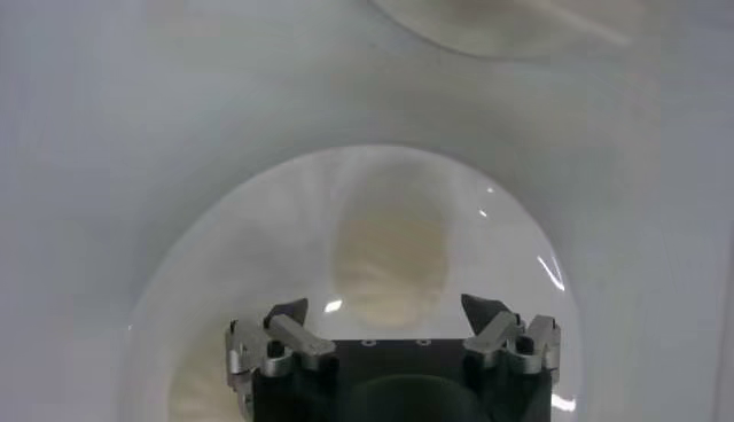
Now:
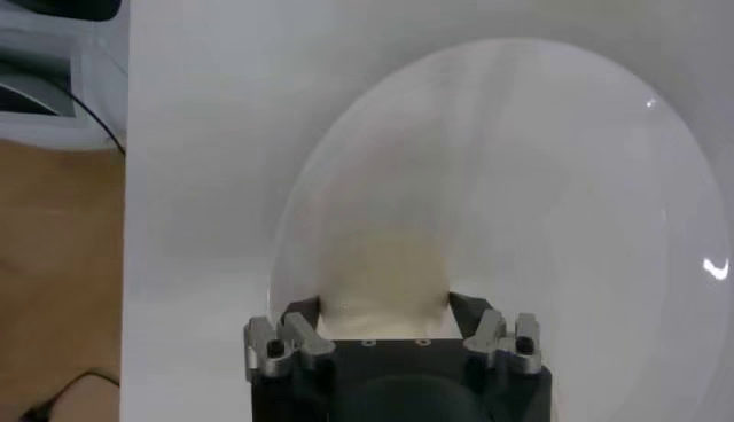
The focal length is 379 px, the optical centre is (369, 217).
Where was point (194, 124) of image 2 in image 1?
[54, 211]
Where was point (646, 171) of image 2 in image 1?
[507, 261]
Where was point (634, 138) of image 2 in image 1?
[495, 231]
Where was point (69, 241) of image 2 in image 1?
out of view
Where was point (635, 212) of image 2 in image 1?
[500, 297]
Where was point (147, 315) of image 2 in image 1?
out of view
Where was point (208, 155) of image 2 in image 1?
[68, 242]
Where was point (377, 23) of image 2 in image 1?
[254, 118]
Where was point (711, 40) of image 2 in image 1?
[567, 143]
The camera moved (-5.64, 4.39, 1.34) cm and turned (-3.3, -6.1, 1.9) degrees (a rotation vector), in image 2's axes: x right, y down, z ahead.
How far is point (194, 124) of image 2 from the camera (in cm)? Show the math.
Match in image 1: (54, 211)
Lens distortion: small
With the camera's turn undone = (54, 211) rotated by (3.3, 6.1, -1.9) degrees = (116, 199)
Parallax in x = 116 - 194 = -78 px
Pixels from centre = 116 - 369 = -253 px
Depth = (focal length * move right - pixels from centre * move ahead) / parallax = (379 * (-5.64) - (-253) * 1.34) / (-78) = (-2137.56 - (-339.02)) / (-78) = -1798.54 / (-78) = 23.1 cm
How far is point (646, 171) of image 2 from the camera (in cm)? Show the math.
Match in image 1: (507, 261)
Lens distortion: small
With the camera's turn undone = (507, 261) rotated by (3.3, 6.1, -1.9) degrees = (555, 235)
Parallax in x = 555 - 646 = -91 px
Pixels from centre = 555 - 369 = 186 px
Depth = (focal length * move right - pixels from centre * move ahead) / parallax = (379 * (-5.64) - 186 * 1.34) / (-91) = (-2137.56 - 249.24) / (-91) = -2386.8 / (-91) = 26.2 cm
